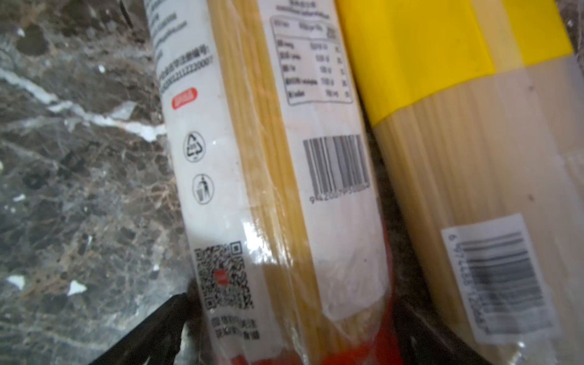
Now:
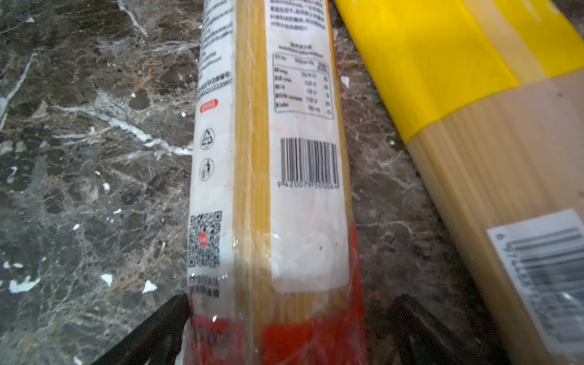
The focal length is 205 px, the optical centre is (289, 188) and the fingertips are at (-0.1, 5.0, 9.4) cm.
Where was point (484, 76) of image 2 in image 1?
[462, 57]
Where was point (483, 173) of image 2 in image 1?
[445, 171]
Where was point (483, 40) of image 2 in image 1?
[468, 9]
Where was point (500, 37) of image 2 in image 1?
[484, 7]
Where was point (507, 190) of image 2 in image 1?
[465, 189]
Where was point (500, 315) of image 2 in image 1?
[440, 305]
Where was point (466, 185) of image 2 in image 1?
[428, 182]
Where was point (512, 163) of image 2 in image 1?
[473, 162]
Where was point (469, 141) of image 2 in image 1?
[436, 133]
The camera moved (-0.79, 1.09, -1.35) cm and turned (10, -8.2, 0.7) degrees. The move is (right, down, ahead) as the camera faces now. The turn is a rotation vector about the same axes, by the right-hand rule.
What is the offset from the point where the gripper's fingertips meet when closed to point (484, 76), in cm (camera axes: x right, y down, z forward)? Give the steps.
In image 1: (462, 57)
Lens distortion: small, but non-square pixels can throw off triangulation
Estimated depth ≈ 8.6 cm
Right of the camera ≈ 8.2 cm
Down from the camera ≈ -4.4 cm
Offset = (right, down, depth) − fingertips = (8.2, -4.4, 8.6) − (-0.1, 5.0, 9.4) = (8.3, -9.4, -0.8) cm
Between the fingers? no
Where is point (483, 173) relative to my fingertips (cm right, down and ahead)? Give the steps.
In image 1: (445, 171)
Lens distortion: small
With the camera's turn undone = (445, 171) rotated by (-10, 8.2, -0.7) degrees = (497, 205)
Parallax in y = 205 − 173 = 32 px
Pixels from centre = 205 − 188 = 17 px
Depth = (focal length × move down − pixels from centre × move ahead) / parallax = (205 × 1.09 − 17 × (-1.35)) / 32 = (223.45 − (-22.95)) / 32 = 246.4 / 32 = 7.7 cm
Right of the camera = (x − centre x) × depth / focal length = (483 − 289) × 7.7 / 205 = 7.3 cm
Down from the camera = (y − centre y) × depth / focal length = (173 − 188) × 7.7 / 205 = -0.6 cm
Offset = (right, down, depth) − fingertips = (7.3, -0.6, 7.7) − (-0.1, 5.0, 9.4) = (7.4, -5.6, -1.7) cm
Between the fingers? no
